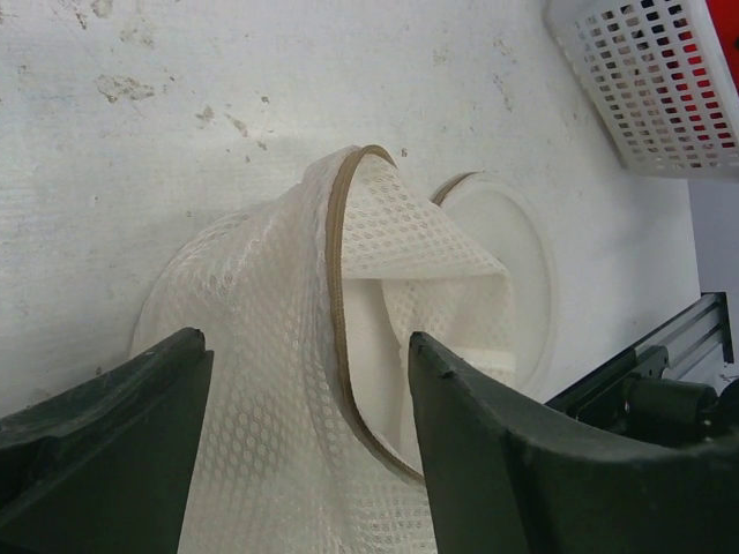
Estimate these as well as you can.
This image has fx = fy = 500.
1. Which is farther from the spot the photo was taken from, point (576, 269) or point (161, 530)? Tell me briefly.
That's point (576, 269).
2. Tell me: point (587, 76) or point (432, 277), which is nearer the camera? Tell me briefly.
Point (432, 277) is closest.
3. quick q: point (590, 442) farther from cam than point (77, 322)? True or false?
False.
4. Point (168, 473) is how far from the camera? Tell me briefly.
Somewhere near 110 mm.
